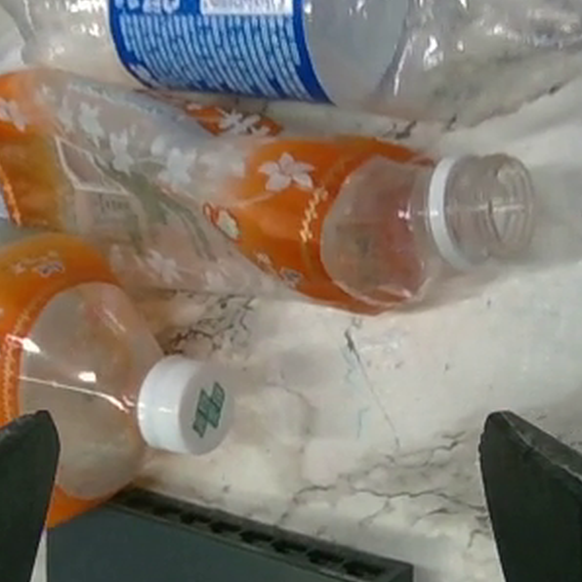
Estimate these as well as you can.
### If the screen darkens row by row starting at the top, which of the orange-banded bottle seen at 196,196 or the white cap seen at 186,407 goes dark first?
The orange-banded bottle

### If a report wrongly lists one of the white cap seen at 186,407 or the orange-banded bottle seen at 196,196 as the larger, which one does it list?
The white cap

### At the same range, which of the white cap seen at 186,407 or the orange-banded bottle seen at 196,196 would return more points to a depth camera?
The orange-banded bottle

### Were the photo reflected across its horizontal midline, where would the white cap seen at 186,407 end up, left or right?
Left

